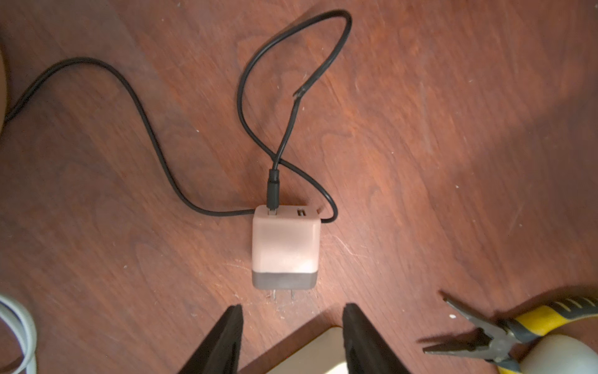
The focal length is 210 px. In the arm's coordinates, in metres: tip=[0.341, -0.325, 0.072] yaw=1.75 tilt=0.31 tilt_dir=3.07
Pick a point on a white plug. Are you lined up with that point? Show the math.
White plug: at (285, 242)
Spot straight below the gripper: (290, 269)
Offset right in the picture ≈ -0.003 m
Offset up in the picture ≈ 0.017 m
Picture right, in the arm's axes = (cos(yaw), sin(yaw)) = (cos(1.75), sin(1.75)) = (-0.178, 0.984)
Picture up, in the arm's axes = (-sin(yaw), cos(yaw)) = (-0.984, -0.178)
Move = offset right * picture right + offset up * picture up = -0.003 * (-0.178, 0.984) + 0.017 * (-0.984, -0.178) = (-0.016, -0.006) m
Goal = tip + move = (0.341, -0.325) + (-0.016, -0.006) = (0.325, -0.331) m
Length of the move = sqrt((-0.016)^2 + (-0.006)^2) = 0.017 m
Lined up (within 0.02 m)? 0.017 < 0.02, so yes
